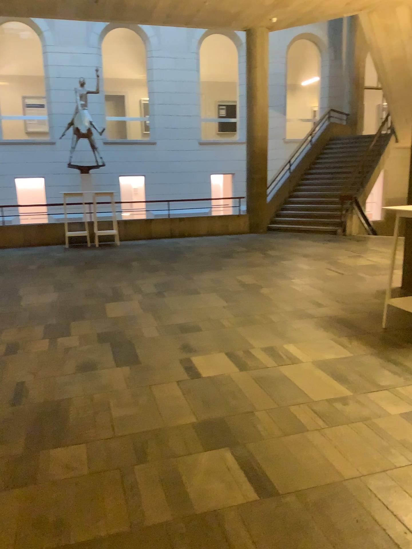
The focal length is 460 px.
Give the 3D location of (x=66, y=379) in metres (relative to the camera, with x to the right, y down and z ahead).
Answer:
(-1.05, 0.84, 3.45)

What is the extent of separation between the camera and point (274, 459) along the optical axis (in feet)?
8.04

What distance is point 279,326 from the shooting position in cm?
457

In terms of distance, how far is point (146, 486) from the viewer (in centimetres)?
226

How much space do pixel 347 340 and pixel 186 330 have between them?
1527 mm

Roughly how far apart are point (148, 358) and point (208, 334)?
29.6 inches

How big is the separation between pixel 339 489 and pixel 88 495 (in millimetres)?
1216

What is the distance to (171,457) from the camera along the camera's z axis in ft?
8.18

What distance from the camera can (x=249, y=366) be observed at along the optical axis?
3643 millimetres

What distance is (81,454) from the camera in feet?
8.28

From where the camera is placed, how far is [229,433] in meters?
2.71

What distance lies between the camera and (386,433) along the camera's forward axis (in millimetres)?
2658

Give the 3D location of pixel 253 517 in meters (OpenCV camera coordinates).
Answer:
(0.22, 1.12, 2.05)

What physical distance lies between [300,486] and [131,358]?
1995 mm

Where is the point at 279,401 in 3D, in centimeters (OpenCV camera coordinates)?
(50, 89, 307)

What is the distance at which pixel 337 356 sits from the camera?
379 cm

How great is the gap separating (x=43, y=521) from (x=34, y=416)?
0.99 m
